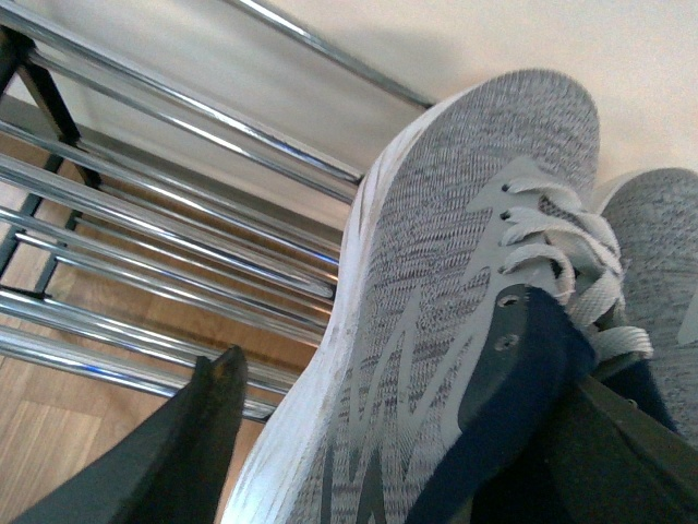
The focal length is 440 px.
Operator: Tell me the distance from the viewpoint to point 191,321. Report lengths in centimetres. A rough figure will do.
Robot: 71 centimetres.
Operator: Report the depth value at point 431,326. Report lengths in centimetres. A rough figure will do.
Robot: 12 centimetres.
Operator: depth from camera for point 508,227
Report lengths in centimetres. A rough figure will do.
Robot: 13 centimetres.
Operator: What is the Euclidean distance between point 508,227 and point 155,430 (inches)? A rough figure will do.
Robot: 4 inches.
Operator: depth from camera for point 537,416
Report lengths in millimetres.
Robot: 85 millimetres.
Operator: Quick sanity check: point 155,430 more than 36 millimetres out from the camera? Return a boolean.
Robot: True
